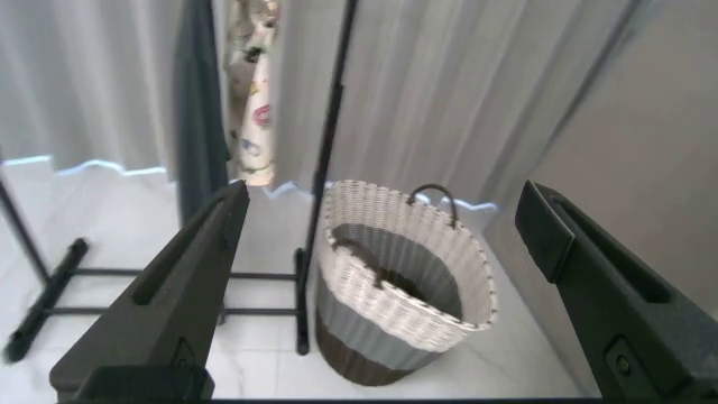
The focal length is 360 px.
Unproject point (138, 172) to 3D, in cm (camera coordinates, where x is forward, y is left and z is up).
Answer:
(148.9, 91.2, 12.0)

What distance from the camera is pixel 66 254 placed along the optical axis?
3.610 ft

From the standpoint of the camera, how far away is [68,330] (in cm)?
96.0

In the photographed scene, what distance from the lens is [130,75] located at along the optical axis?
1268 mm

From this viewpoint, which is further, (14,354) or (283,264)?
(283,264)

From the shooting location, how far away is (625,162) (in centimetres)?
113.7

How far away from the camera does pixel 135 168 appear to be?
4.884 ft

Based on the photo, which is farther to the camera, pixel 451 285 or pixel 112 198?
pixel 112 198

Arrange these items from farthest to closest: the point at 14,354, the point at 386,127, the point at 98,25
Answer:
the point at 386,127
the point at 98,25
the point at 14,354

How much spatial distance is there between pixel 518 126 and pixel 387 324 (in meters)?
1.195

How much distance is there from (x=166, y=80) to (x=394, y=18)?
2.724 feet

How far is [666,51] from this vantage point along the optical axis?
42.76 inches

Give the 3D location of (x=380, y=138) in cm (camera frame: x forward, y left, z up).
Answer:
(154.3, -9.9, 26.7)

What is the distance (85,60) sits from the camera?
123.4cm

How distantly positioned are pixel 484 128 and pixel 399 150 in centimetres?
38.1

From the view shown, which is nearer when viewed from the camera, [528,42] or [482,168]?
[528,42]

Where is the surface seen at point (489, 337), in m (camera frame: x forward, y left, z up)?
(1.254, -0.461, -0.475)

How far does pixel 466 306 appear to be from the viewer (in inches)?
35.15

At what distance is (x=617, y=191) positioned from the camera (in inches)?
45.06

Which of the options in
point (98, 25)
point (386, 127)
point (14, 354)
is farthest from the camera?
point (386, 127)

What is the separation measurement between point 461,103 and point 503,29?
304 mm

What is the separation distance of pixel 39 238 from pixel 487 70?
1.689 m

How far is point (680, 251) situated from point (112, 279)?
162.3cm
